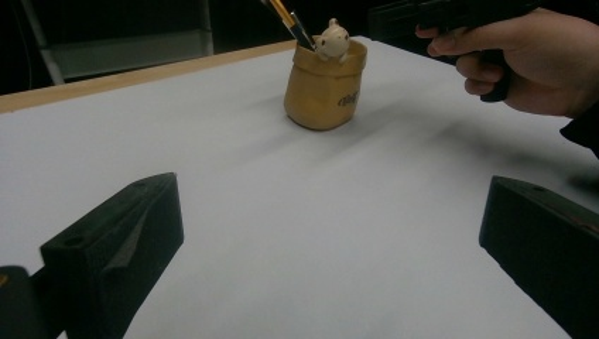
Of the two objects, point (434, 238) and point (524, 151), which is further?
point (524, 151)

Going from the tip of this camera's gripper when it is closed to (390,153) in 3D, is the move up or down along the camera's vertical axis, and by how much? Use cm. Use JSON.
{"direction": "up", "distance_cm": 2.4}

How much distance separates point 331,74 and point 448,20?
4.13 inches

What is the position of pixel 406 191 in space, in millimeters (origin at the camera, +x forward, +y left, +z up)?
(262, -91, -18)

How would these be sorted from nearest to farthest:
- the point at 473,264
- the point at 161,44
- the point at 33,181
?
1. the point at 473,264
2. the point at 33,181
3. the point at 161,44

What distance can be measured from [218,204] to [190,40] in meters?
1.690

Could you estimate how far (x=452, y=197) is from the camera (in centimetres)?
26.2

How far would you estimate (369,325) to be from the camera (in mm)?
168

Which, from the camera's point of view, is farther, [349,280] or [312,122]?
[312,122]

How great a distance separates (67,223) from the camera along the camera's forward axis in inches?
8.03

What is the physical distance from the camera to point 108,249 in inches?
2.25

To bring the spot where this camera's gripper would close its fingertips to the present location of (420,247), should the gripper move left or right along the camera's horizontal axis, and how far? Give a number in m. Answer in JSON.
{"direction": "right", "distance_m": 0.075}

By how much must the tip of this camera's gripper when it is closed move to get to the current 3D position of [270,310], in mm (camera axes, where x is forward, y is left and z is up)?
(57, 26, -71)

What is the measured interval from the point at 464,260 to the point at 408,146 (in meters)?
0.142

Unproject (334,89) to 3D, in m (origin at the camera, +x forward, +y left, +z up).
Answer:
(0.301, -0.033, 0.079)

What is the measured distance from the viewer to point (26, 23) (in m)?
1.232

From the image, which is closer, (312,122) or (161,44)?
(312,122)

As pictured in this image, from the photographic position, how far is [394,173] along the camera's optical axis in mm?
283

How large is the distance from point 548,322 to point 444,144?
0.625 ft

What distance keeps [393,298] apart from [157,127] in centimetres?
26.4

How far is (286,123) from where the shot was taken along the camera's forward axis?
33.8 cm

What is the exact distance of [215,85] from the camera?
15.76 inches

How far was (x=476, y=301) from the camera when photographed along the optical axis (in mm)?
186

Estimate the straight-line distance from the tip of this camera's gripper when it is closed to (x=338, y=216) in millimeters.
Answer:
123

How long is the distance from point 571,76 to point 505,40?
63 millimetres

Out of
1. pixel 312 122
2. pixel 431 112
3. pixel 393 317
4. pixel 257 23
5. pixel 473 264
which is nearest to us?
pixel 393 317

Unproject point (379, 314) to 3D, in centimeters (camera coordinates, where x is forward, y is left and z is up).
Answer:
(17.4, -4.5, -8.2)
